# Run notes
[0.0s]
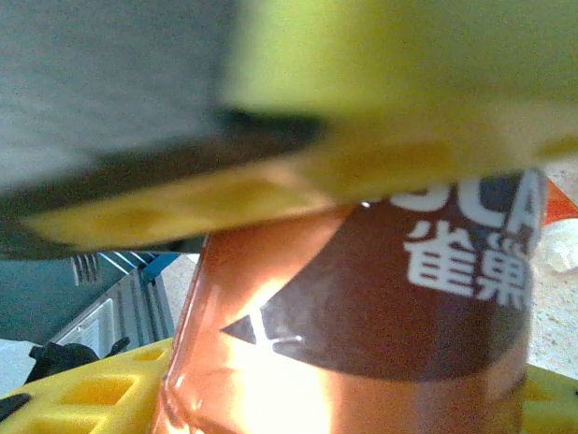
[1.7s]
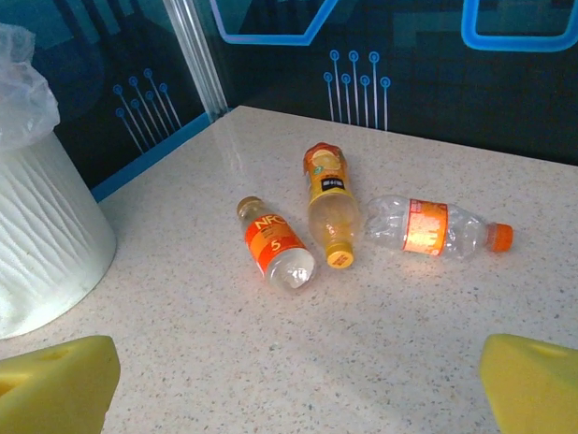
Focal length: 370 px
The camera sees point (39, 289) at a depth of 43 cm.
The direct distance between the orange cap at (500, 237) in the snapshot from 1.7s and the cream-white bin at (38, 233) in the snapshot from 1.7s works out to 51 cm.
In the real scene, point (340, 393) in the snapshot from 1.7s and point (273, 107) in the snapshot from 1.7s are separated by 61 cm, point to point.
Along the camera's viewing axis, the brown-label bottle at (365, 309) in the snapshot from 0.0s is 5 cm out.
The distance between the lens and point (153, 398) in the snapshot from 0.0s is 6 cm.
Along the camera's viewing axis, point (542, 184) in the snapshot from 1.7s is 47 cm out.
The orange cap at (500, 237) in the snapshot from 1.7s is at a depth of 38 cm.
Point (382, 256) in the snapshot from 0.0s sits 6 cm from the camera.
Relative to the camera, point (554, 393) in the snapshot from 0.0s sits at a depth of 6 cm.
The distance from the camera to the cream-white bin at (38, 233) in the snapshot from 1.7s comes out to 41 cm.
